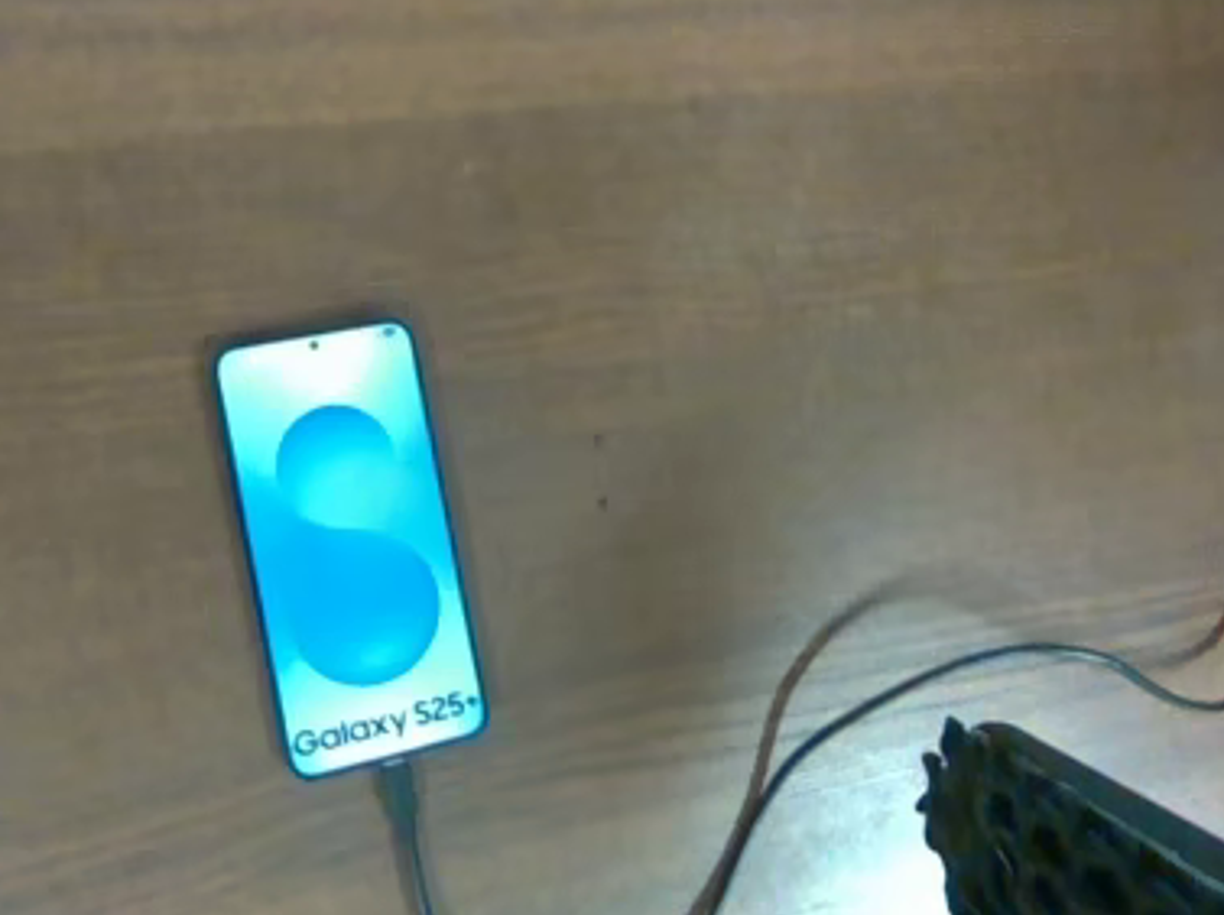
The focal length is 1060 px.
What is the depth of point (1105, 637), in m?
0.472
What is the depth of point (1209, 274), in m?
0.506
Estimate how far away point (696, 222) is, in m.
0.440
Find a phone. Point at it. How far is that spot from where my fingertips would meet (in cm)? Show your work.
Where the fingertips would meet: pixel (456, 771), depth ≈ 9.5 cm
Phone: pixel (323, 400), depth ≈ 38.5 cm
Ahead = object depth - fingertip depth = 38.5 - 9.5 = 29.0 cm
Right of the fingertips ≈ -5.1 cm
Down from the fingertips ≈ -3.3 cm
Total distance = √(ahead² + right² + down²) = √(29.0² + (-5.1)² + (-3.3)²) = 29.6 cm
